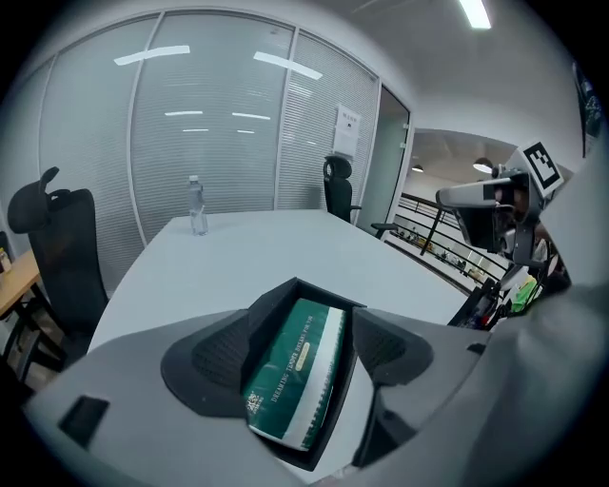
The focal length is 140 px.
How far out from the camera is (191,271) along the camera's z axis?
1.074 ft

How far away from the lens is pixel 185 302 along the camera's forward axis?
242mm

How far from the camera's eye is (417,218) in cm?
218.3

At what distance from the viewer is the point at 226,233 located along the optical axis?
21.62 inches

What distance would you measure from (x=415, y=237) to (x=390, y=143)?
183.6 centimetres

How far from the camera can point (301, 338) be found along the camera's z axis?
0.15 m

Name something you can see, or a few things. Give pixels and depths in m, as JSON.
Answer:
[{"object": "green-and-white wrapped tissue pack", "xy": [293, 372], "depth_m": 0.111}, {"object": "black open-topped box holder", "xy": [275, 307], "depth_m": 0.179}]

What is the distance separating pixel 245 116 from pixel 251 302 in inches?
45.71

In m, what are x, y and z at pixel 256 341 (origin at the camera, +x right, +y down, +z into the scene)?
(-0.053, 0.112, 0.138)

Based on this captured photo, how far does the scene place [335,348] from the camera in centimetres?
13.8

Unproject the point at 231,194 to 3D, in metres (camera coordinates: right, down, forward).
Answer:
(-0.539, -0.359, 0.989)

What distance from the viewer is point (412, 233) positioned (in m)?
2.39

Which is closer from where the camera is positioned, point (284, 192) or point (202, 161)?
point (202, 161)

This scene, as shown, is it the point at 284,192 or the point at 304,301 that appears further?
the point at 284,192

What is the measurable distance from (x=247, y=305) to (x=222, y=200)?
0.96m

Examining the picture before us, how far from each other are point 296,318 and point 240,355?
108 mm

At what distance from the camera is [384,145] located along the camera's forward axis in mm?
1796

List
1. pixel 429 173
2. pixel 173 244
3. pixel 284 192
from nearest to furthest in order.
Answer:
pixel 173 244 < pixel 284 192 < pixel 429 173
